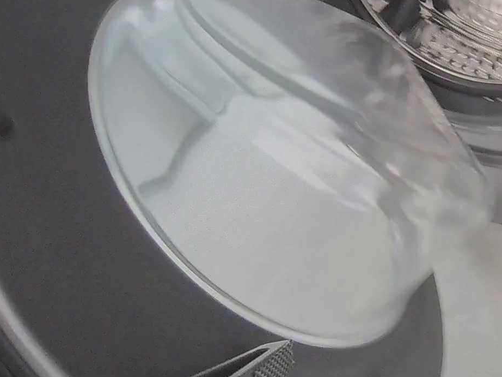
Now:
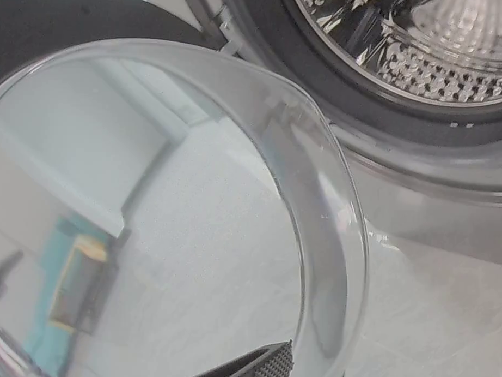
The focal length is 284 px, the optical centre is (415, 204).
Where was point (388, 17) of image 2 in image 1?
[426, 0]
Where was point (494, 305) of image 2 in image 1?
out of view
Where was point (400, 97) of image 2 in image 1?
[441, 74]
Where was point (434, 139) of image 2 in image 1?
[470, 111]
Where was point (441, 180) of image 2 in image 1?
[475, 147]
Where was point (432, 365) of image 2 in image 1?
[457, 320]
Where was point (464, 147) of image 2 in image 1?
[496, 117]
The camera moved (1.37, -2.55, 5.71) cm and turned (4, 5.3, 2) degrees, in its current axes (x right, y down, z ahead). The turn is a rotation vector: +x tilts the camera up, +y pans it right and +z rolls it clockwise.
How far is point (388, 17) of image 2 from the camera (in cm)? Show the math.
Same point in image 1: (426, 0)
Lens distortion: too large to triangulate
Depth by eye ≈ 48.2 cm
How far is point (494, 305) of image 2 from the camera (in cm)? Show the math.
Same point in image 1: out of view, so can't triangulate
Depth by eye ≈ 49.4 cm
